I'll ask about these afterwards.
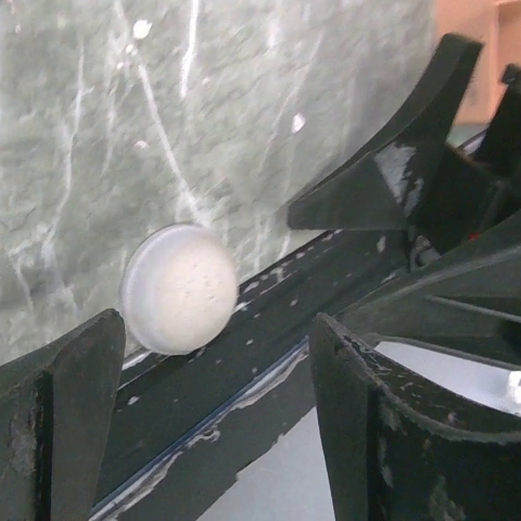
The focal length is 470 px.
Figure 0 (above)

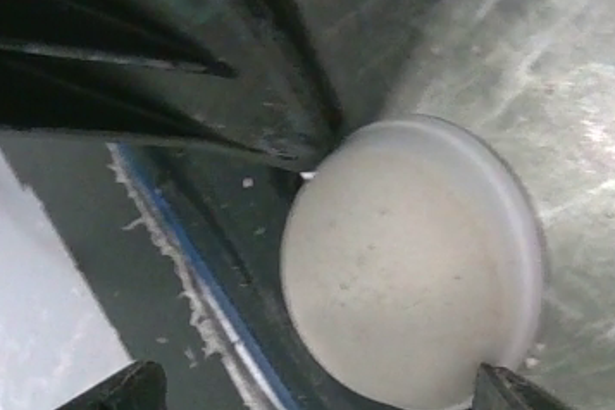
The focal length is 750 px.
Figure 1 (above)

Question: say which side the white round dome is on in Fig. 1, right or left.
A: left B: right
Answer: B

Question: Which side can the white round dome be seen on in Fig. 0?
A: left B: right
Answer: A

